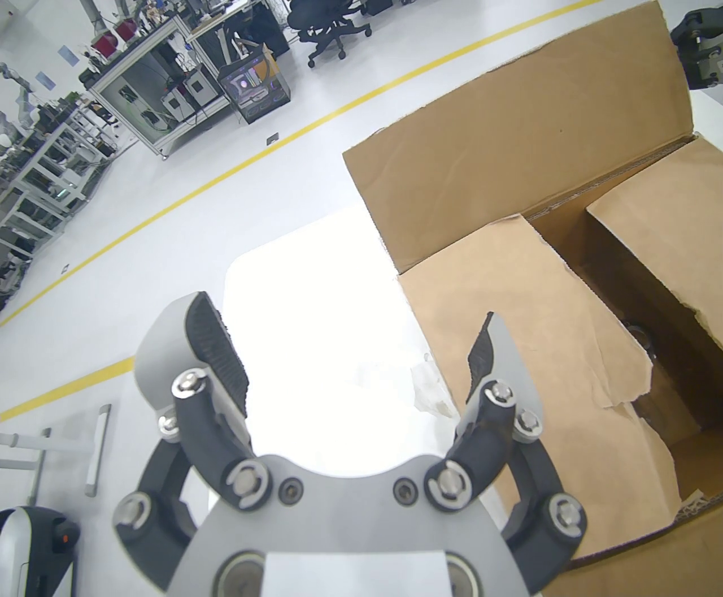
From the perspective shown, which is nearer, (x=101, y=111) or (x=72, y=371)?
(x=72, y=371)

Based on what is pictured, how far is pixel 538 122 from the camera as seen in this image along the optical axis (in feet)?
0.690

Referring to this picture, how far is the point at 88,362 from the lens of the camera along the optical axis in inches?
69.15

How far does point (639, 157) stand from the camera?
0.214 metres

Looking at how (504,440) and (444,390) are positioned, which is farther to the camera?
(444,390)

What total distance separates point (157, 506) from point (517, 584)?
0.083m

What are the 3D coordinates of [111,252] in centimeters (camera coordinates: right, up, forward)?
(-219.7, 44.0, 235.7)

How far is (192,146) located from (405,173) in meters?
3.388

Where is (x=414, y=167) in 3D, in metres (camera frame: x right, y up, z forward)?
(0.054, 0.116, 0.232)

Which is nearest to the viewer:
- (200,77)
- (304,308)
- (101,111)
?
(304,308)

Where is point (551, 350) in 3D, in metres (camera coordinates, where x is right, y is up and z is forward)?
(0.142, -0.035, 0.188)

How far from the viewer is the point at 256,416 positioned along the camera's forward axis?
44.0 cm

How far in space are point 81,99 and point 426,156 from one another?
6944mm

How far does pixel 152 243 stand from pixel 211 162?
2.942 ft

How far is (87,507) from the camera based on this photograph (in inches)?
47.81

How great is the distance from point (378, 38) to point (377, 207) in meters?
3.100

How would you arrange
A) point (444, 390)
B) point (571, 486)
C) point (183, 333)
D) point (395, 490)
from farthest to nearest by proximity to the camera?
point (444, 390) → point (571, 486) → point (183, 333) → point (395, 490)

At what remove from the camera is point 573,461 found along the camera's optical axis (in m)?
0.156

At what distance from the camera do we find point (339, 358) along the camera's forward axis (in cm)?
43.1

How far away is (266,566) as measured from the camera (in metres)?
0.048

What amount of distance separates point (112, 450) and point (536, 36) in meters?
3.520

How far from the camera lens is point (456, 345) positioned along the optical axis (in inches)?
8.43

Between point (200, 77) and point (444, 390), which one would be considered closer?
point (444, 390)
